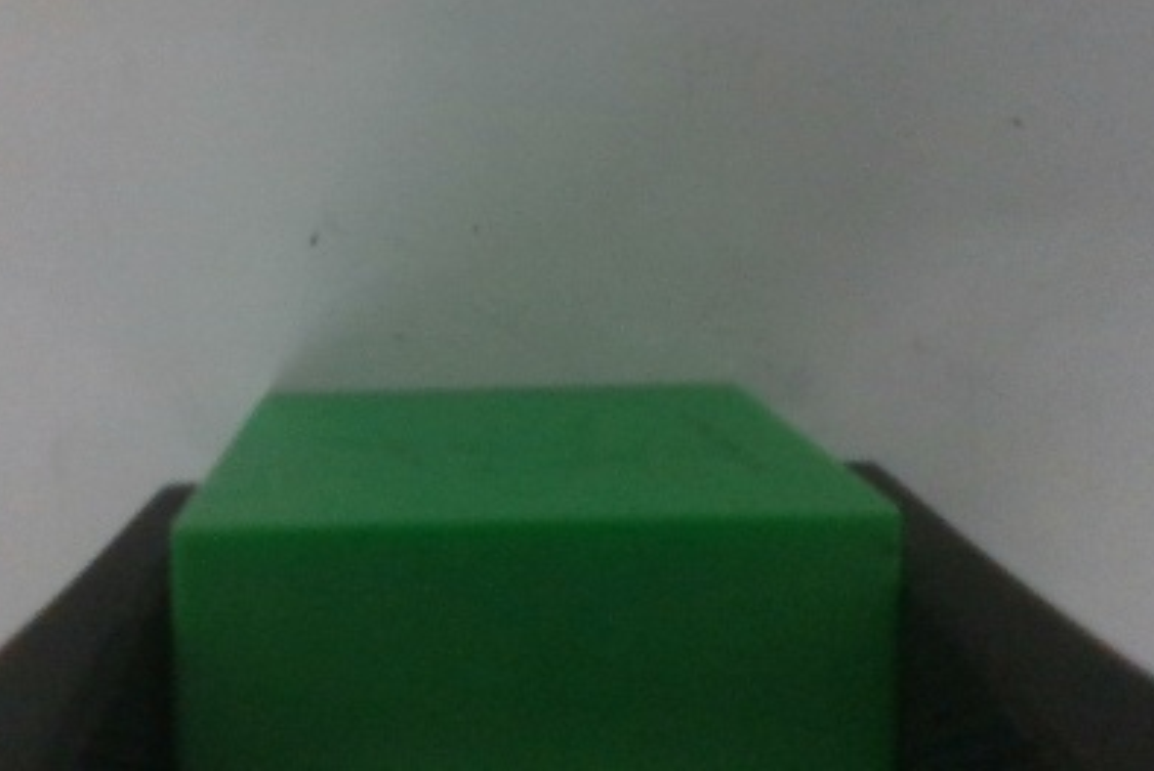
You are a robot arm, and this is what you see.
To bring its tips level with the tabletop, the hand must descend 2.1 cm.
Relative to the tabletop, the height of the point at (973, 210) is 0.0 cm.
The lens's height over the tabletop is 13.7 cm.
